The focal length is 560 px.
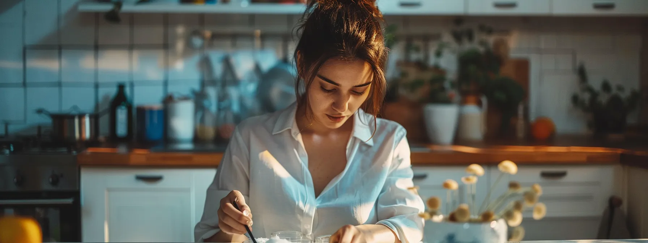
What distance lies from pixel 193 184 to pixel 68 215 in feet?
1.67

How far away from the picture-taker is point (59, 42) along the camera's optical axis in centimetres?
285

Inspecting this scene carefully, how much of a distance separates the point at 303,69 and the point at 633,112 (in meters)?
2.45

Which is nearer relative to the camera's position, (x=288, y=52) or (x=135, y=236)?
(x=135, y=236)

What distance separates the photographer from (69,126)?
245 cm

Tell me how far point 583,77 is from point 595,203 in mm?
873

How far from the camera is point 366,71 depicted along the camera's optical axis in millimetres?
1262

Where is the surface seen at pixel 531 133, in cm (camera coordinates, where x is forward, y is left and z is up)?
(291, -108, -6)

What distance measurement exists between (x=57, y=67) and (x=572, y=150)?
2493 millimetres

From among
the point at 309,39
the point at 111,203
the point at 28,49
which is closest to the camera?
the point at 309,39

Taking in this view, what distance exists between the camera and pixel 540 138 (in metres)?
2.85

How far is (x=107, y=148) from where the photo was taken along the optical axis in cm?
244

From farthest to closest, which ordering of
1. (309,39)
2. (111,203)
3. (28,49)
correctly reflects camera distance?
(28,49), (111,203), (309,39)

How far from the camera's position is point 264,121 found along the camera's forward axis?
1492 mm

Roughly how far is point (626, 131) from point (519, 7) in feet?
3.05

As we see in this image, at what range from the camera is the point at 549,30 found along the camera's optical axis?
9.87 feet

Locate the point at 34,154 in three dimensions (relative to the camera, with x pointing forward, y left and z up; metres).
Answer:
(2.26, 1.17, -0.13)

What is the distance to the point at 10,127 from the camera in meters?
2.84

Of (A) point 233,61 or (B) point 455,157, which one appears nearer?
(B) point 455,157

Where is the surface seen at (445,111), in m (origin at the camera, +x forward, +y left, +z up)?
(2.65, -0.58, 0.05)

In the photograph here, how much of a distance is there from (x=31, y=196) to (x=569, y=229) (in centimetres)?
226

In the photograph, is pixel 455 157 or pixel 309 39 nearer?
pixel 309 39

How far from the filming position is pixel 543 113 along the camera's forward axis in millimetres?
3039
